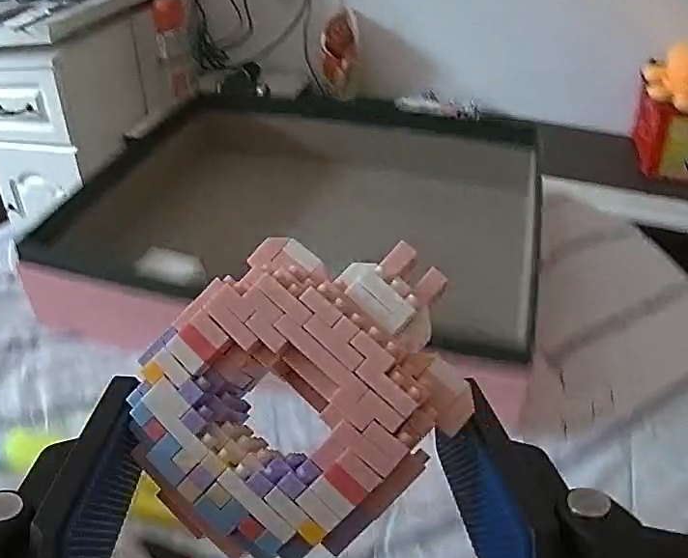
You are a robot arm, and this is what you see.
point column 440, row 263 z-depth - 36.2 cm
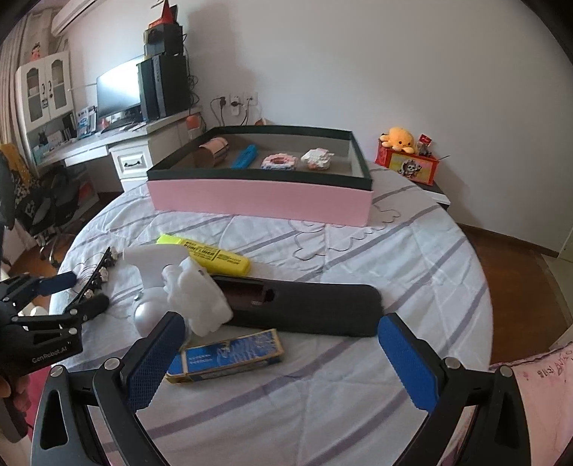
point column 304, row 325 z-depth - 14.8 cm
